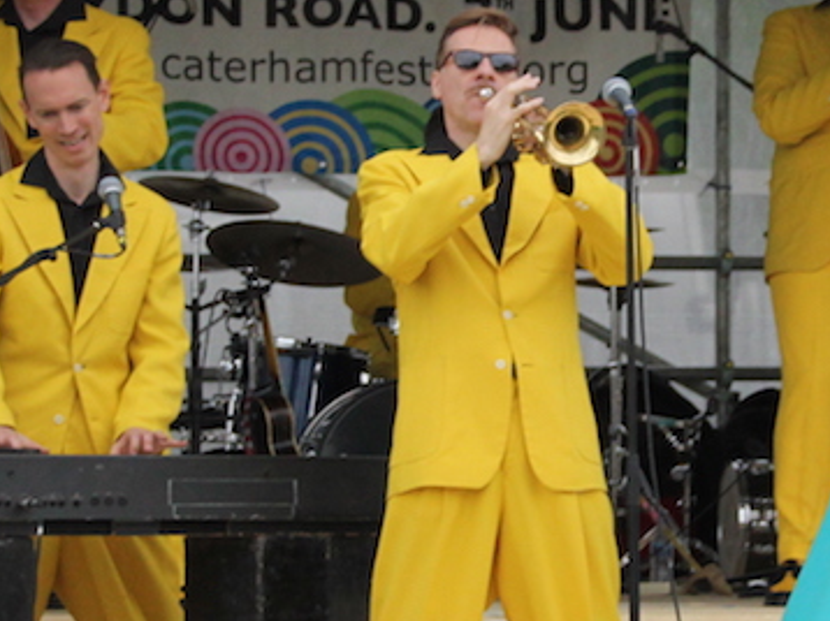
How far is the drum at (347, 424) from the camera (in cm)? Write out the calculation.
Edge pixels: (300, 436), (392, 435)
True size across the line of sight ≈ 27.7 cm
Size in pixels = √((392 - 300)² + (436 - 435)²) = 92 px
Focal length ≈ 4650 px
Depth = focal length × true size / size in pixels = 4650 × 27.7 / 92 = 1400.1 cm
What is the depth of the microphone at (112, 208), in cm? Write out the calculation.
Edge pixels: (117, 175), (120, 249)
True size across the line of sight ≈ 15.6 cm
Size in pixels = √((120 - 117)² + (249 - 175)²) = 74 px
Depth = focal length × true size / size in pixels = 4650 × 15.6 / 74 = 980.3 cm
